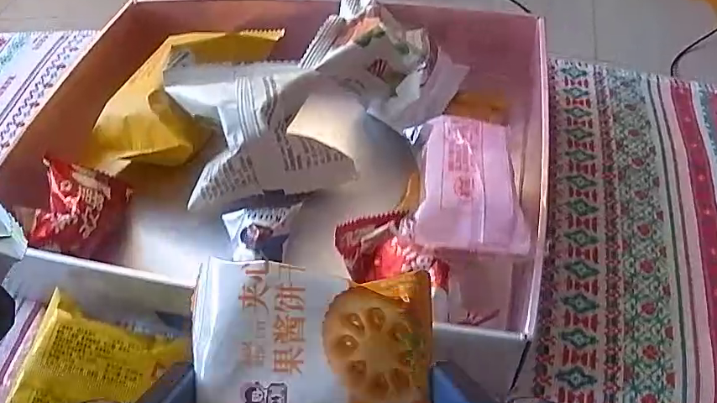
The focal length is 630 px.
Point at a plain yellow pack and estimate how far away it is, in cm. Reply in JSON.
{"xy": [139, 125], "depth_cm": 30.0}
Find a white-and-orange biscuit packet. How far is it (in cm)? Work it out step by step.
Location: (293, 349)
Endpoints: (192, 349), (431, 356)
Size in pixels = √((431 − 192)² + (356 − 349)²) = 239 px
True size ≈ 5.5 cm
Depth = focal length × true size ÷ size in pixels = 630 × 5.5 ÷ 239 = 14.5 cm
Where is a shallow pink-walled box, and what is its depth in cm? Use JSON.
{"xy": [382, 152], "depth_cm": 31.8}
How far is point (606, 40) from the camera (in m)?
0.880
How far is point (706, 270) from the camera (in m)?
0.250
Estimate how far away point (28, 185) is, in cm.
30.5
